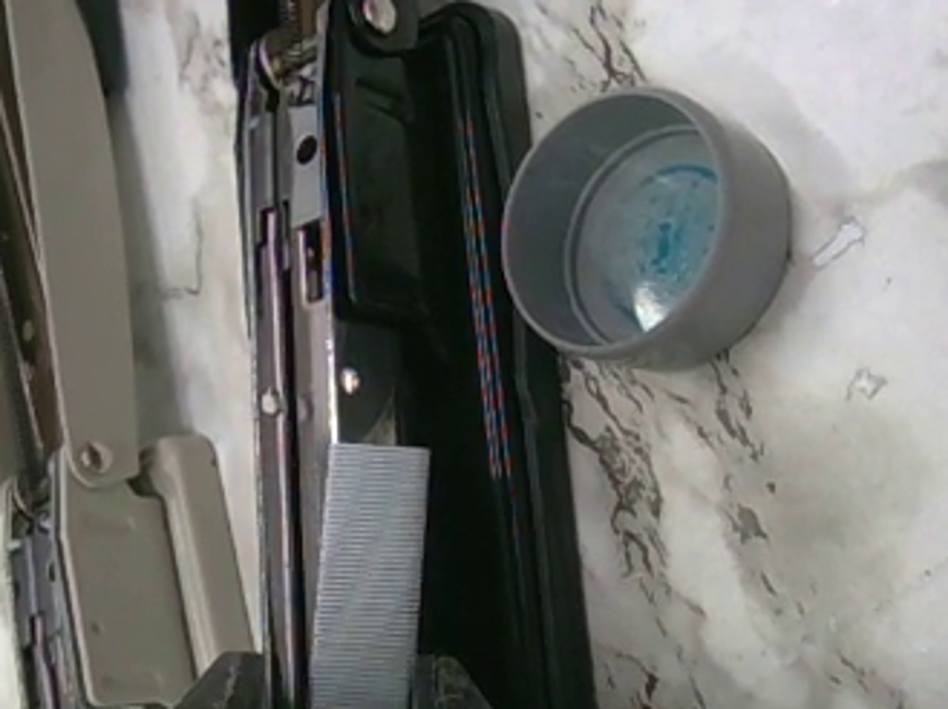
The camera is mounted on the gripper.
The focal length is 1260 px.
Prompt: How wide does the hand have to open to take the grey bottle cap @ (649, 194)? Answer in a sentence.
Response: The real width of the grey bottle cap @ (649, 194) is roughly 3.5 centimeters.

